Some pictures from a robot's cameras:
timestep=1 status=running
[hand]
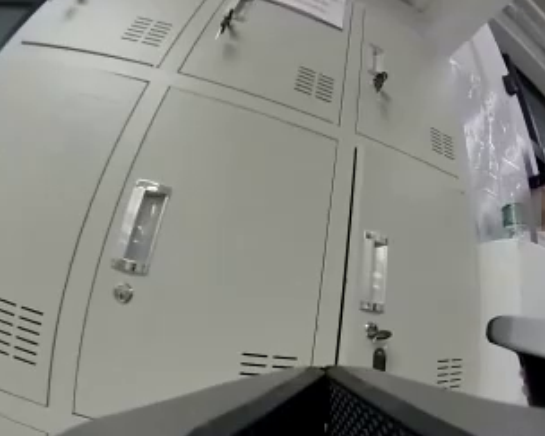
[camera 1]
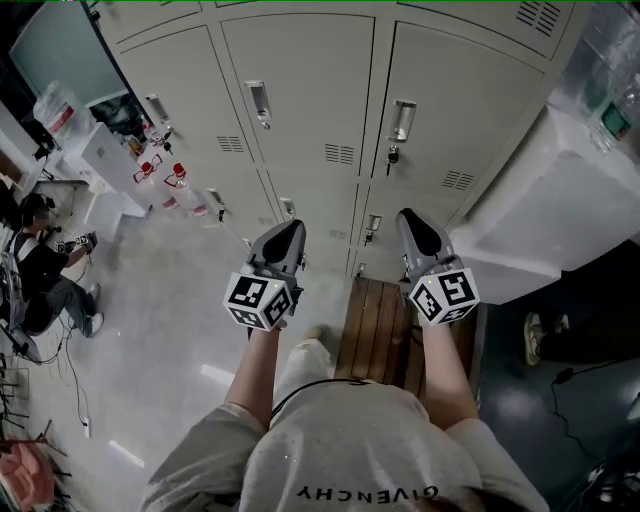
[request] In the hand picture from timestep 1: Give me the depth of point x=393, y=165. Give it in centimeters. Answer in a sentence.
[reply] Relative to the camera, point x=393, y=165 sits at a depth of 42.7 centimetres.
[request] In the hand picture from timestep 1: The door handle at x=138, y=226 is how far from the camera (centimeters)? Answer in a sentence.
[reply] Looking through the camera, the door handle at x=138, y=226 is about 30.5 centimetres away.
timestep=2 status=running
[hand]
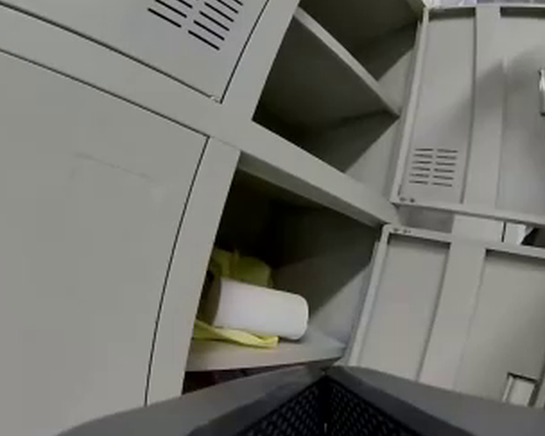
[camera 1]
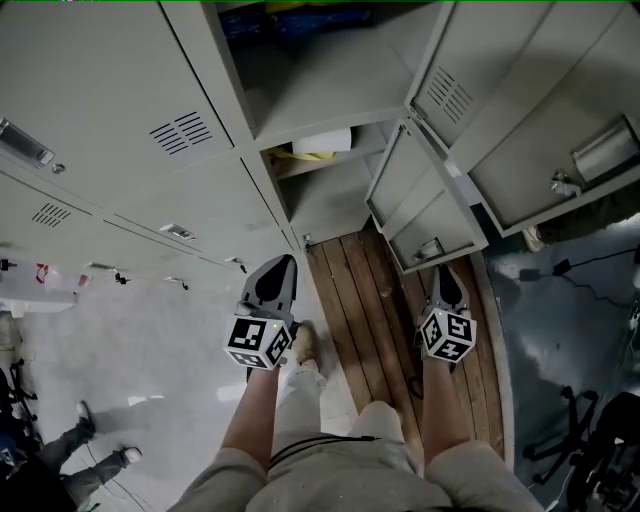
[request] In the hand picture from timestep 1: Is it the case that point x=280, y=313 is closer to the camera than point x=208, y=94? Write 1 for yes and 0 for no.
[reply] 1
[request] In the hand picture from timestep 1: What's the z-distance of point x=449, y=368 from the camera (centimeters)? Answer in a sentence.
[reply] The estimated depth of point x=449, y=368 from the camera is 34.1 centimetres.
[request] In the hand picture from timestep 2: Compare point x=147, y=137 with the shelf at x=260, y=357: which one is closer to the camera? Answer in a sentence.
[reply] Depth-wise, of point x=147, y=137 and the shelf at x=260, y=357, the nearer is point x=147, y=137.
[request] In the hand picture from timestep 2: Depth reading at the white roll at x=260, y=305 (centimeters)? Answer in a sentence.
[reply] The distance from the camera to the white roll at x=260, y=305 comes out to 35.0 centimetres.
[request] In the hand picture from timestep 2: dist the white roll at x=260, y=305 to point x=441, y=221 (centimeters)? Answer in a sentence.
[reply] The direct distance between the white roll at x=260, y=305 and point x=441, y=221 works out to 31.7 centimetres.
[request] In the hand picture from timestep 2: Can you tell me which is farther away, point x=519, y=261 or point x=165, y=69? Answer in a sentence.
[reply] For point x=519, y=261 versus point x=165, y=69, the deeper object is point x=519, y=261.
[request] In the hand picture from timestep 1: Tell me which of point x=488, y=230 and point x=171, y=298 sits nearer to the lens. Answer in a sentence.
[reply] Checking point x=488, y=230 against point x=171, y=298, the one with less depth is point x=171, y=298.
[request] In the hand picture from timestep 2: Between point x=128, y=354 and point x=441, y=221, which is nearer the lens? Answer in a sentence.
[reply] Comparing point x=441, y=221 and point x=128, y=354, the smaller distance from the camera belongs to point x=128, y=354.
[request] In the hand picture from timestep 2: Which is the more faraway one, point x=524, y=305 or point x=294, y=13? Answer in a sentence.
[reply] Of point x=524, y=305 and point x=294, y=13, the one farther from the camera is point x=294, y=13.
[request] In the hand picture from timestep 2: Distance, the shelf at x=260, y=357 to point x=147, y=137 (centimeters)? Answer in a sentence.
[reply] distance from the shelf at x=260, y=357 to point x=147, y=137 is roughly 27.8 centimetres
